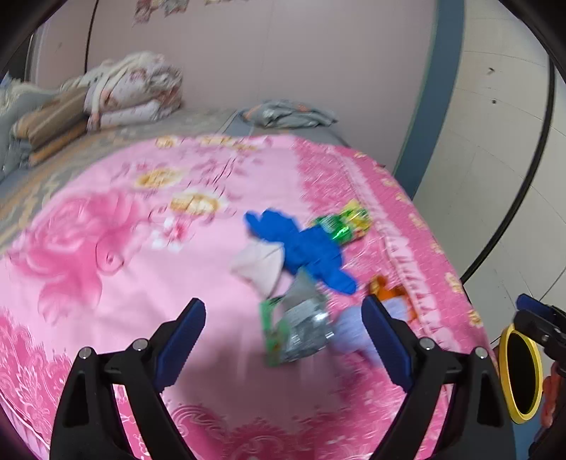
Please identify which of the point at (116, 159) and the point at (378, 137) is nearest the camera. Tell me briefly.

The point at (116, 159), it seems.

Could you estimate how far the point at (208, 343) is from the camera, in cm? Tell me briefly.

17.8 centimetres or so.

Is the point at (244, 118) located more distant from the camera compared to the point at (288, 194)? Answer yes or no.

Yes.

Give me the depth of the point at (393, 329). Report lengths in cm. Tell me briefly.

Around 7.9 centimetres.

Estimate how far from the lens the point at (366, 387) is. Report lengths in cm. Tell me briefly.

15.5 centimetres, roughly.

